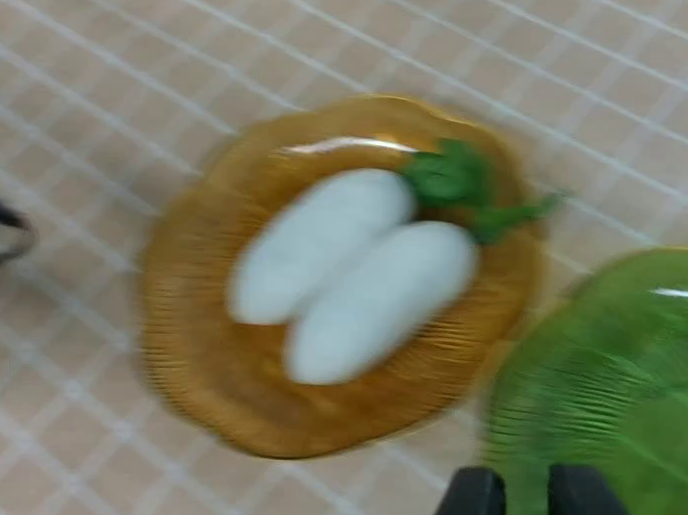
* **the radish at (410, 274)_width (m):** 0.049
